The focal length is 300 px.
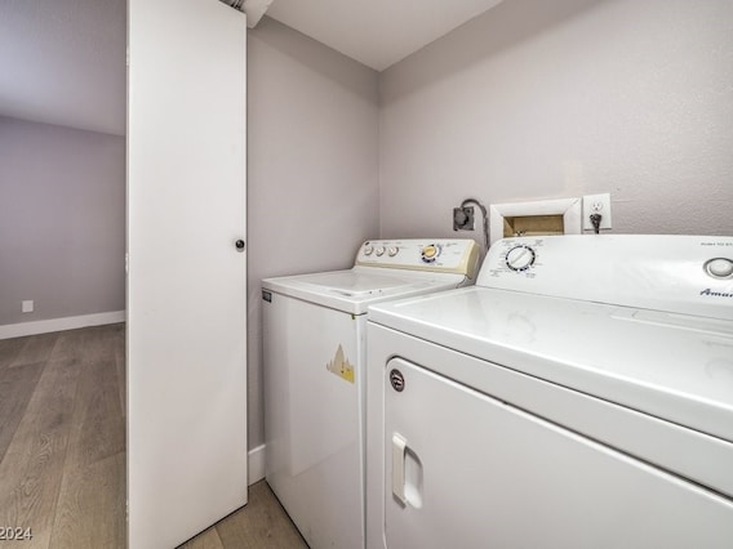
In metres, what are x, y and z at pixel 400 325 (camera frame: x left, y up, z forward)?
(-0.08, -0.12, 0.72)

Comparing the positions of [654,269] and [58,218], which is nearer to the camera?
[654,269]

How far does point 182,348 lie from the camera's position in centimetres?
113

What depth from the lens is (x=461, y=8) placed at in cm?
136

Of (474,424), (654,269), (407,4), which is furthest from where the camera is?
(407,4)

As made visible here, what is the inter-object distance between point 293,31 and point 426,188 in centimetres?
102

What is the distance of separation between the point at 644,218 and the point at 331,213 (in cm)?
133

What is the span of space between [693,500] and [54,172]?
553 centimetres

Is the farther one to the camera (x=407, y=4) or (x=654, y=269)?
(x=407, y=4)

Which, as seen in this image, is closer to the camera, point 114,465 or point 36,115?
point 114,465

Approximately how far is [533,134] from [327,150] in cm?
100

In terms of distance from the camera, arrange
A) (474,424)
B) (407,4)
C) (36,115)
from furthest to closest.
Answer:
(36,115)
(407,4)
(474,424)

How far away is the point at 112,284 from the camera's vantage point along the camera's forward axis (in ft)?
13.6

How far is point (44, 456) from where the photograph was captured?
1.55 meters

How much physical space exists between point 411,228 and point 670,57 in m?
1.16

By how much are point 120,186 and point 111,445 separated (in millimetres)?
3861

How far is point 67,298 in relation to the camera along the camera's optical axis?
3851mm

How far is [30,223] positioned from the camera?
3.59 metres

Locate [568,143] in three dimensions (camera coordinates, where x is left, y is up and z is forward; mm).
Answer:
(-783, 506, 1154)

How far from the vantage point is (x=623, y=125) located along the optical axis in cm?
103

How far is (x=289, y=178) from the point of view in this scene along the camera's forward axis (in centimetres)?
151

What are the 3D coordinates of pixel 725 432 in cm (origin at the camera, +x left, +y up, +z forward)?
(-41, -18, 33)

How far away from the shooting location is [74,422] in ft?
6.08
